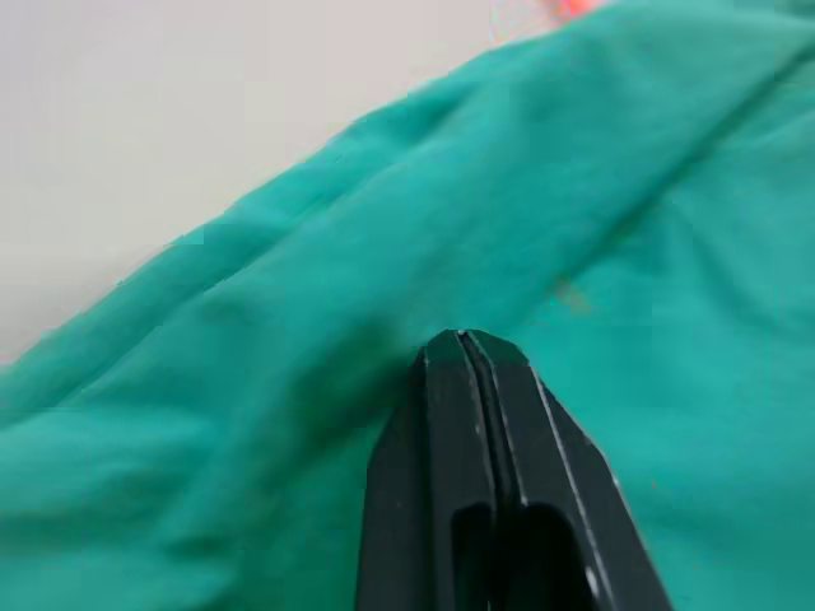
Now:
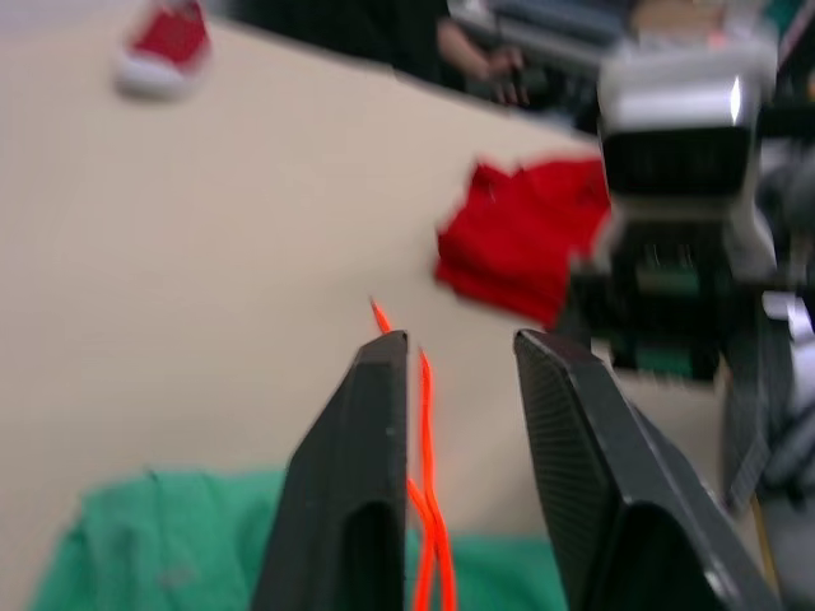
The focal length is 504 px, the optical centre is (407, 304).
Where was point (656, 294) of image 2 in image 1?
out of view
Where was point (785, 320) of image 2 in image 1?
out of view
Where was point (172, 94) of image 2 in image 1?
out of view
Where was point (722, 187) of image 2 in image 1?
out of view
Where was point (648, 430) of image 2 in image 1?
on the gripper
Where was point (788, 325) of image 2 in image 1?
out of view
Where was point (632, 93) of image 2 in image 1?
out of view
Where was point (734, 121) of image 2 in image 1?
out of view
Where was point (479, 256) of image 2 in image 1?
out of view
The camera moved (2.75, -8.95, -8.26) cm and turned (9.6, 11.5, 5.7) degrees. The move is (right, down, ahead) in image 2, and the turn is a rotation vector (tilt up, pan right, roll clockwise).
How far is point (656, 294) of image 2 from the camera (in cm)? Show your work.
Same point in image 1: out of view, so can't triangulate
Estimated depth ~ 17.4 cm
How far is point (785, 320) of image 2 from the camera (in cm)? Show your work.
Same point in image 1: out of view, so can't triangulate
Estimated depth ~ 16.0 cm
